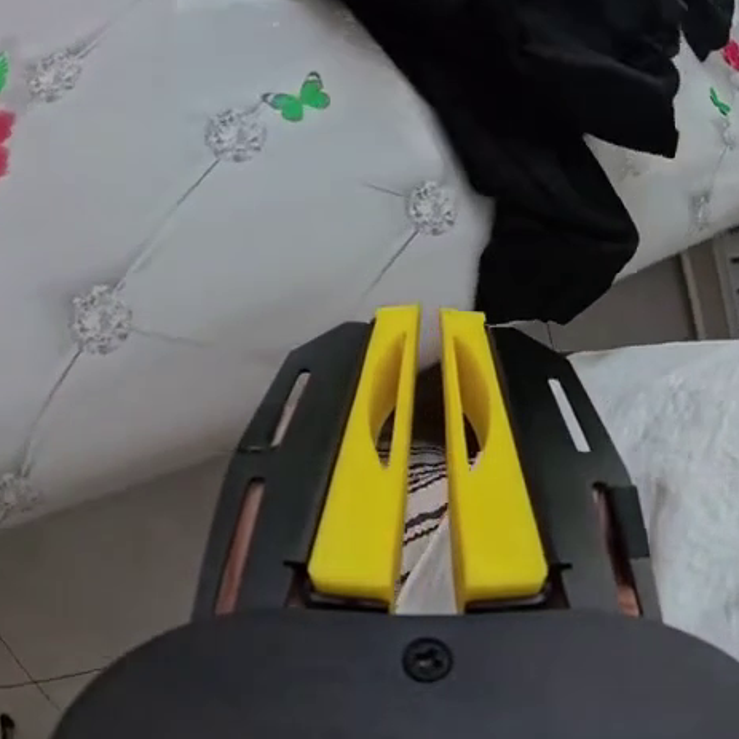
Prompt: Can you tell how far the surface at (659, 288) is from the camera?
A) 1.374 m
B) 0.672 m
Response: A

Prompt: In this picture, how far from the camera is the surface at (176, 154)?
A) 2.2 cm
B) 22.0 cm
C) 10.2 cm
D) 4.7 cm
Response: B

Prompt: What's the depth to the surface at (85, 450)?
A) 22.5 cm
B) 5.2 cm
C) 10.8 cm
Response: A

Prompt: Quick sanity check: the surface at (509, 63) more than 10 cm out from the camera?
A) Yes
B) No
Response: A

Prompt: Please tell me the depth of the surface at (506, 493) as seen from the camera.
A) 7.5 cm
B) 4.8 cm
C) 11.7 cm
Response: A

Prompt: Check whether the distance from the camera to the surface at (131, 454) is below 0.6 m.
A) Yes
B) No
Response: A

